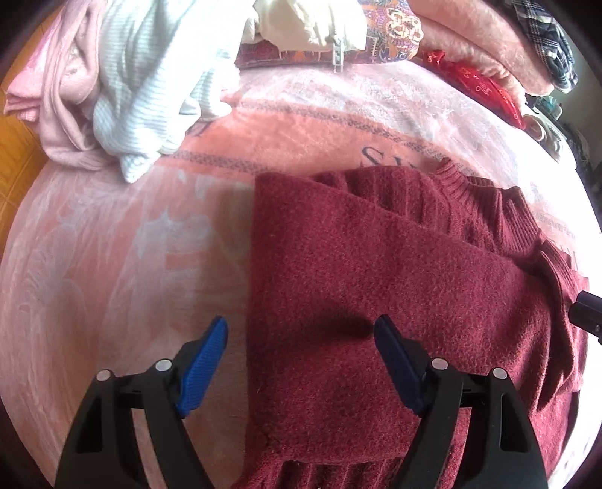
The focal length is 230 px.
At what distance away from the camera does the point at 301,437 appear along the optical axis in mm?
92

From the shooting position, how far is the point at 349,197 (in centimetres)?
15.7

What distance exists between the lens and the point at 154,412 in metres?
0.045

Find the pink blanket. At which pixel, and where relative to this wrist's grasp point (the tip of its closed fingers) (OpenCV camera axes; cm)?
[113, 263], offset (-17.2, -2.7, 3.2)

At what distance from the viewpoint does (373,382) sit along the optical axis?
0.351 feet

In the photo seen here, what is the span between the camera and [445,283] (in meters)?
0.131

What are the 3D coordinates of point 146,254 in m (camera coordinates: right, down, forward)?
(-0.132, -0.002, 0.167)

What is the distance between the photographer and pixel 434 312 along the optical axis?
124mm

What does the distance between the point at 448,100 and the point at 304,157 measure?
0.345 m

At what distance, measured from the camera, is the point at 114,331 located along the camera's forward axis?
0.137 metres

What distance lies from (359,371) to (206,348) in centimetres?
7.9

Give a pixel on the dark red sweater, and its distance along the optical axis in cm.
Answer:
[395,282], 13.1 cm

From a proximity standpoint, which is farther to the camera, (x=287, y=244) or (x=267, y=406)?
(x=287, y=244)

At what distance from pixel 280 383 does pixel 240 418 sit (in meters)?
0.048

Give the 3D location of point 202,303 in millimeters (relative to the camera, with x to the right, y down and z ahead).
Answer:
(-68, 33, 149)

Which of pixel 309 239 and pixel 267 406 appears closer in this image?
pixel 267 406

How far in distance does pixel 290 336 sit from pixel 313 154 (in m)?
0.162

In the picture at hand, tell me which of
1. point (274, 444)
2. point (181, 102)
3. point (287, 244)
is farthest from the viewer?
point (181, 102)

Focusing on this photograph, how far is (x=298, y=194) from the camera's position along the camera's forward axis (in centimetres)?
15.2
